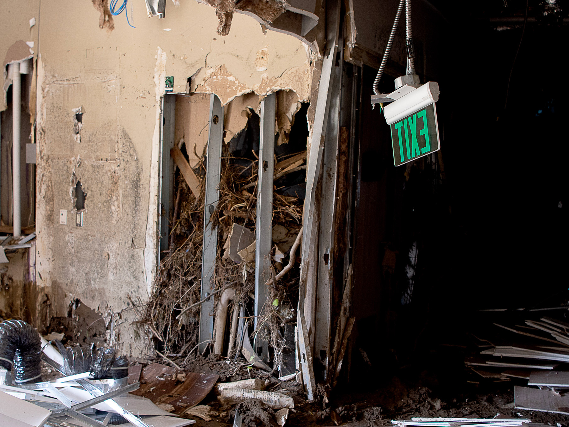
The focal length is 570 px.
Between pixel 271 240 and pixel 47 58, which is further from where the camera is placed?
pixel 47 58

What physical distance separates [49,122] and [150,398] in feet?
9.20

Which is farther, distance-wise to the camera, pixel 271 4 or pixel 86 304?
pixel 86 304

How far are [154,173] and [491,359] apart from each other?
10.1 feet

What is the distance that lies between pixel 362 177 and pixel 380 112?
1.70ft

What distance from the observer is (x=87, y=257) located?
5.05 m

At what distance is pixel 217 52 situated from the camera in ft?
14.3

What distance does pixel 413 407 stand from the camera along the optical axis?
12.3ft

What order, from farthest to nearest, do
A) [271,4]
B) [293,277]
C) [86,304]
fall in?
[86,304] → [293,277] → [271,4]

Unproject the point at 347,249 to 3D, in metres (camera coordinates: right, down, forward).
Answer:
(0.42, 0.24, 3.87)

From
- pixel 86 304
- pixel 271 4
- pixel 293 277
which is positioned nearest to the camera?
pixel 271 4

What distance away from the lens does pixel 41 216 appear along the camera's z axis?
5.31 meters

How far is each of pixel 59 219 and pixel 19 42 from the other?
176 cm

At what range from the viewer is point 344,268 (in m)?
3.87

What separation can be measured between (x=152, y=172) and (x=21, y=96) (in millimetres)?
1918

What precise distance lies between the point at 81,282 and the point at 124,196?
97 centimetres

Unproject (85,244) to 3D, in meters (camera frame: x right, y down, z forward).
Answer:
(-1.80, 0.28, 5.05)

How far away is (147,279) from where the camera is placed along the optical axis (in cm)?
472

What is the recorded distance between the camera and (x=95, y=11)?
4.95m

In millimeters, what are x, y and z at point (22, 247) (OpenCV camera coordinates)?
(-2513, 322, 5345)

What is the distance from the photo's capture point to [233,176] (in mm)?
4464

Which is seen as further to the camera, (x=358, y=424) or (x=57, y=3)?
(x=57, y=3)

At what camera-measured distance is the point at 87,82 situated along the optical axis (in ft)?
16.3
